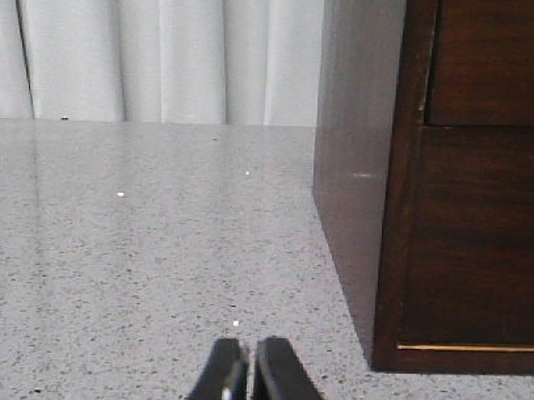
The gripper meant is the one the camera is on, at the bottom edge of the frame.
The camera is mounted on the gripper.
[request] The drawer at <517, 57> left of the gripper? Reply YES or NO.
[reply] NO
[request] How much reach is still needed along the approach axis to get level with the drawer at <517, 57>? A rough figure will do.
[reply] 0.16m
